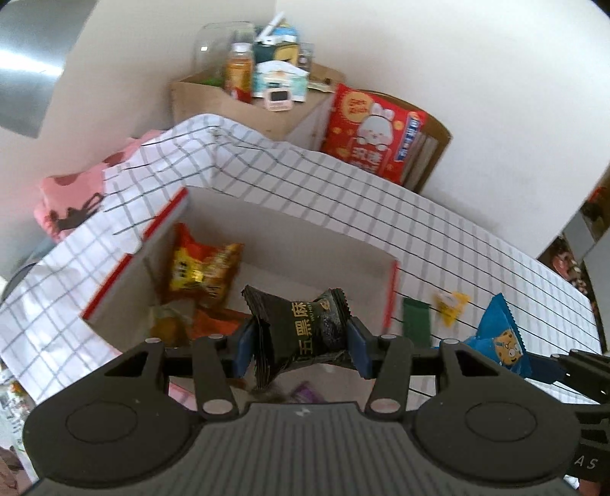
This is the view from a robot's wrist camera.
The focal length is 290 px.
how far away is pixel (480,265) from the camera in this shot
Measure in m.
approximately 0.488m

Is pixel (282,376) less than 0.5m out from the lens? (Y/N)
Y

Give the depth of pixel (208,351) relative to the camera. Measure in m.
approximately 0.087m

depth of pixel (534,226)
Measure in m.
approximately 1.053m

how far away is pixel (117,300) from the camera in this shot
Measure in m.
approximately 0.247m

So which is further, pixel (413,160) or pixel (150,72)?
pixel (413,160)

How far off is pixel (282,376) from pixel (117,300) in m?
approximately 0.200m

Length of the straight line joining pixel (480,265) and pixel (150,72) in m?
approximately 0.845m

